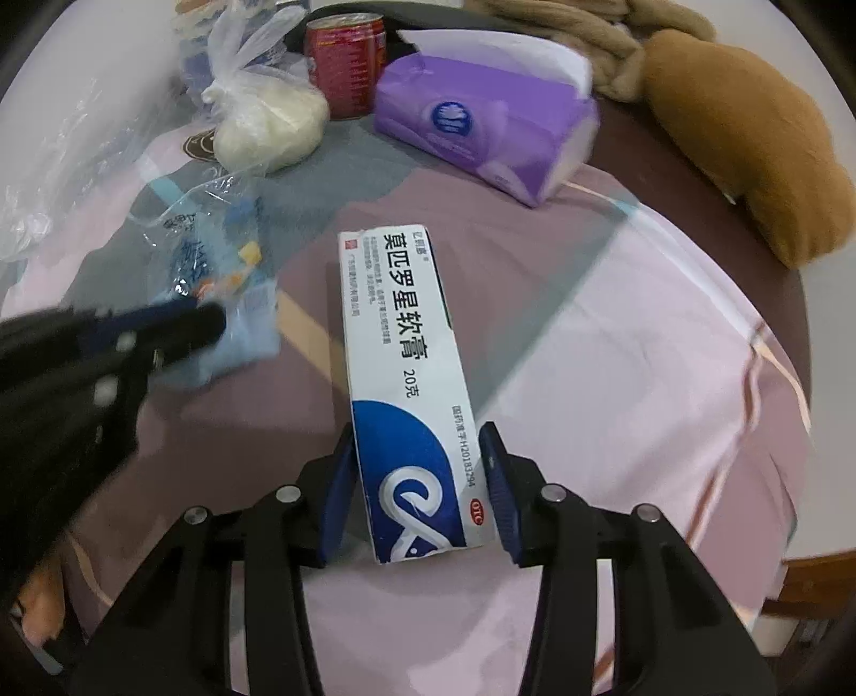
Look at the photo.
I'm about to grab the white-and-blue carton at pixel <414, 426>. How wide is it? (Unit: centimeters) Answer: 3.9 cm.
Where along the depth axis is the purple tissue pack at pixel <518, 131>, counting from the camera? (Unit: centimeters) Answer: 14.2 cm.
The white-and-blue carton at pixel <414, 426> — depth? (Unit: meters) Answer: 0.105 m.
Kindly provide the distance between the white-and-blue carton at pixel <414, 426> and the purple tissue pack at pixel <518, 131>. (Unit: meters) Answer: 0.155 m.
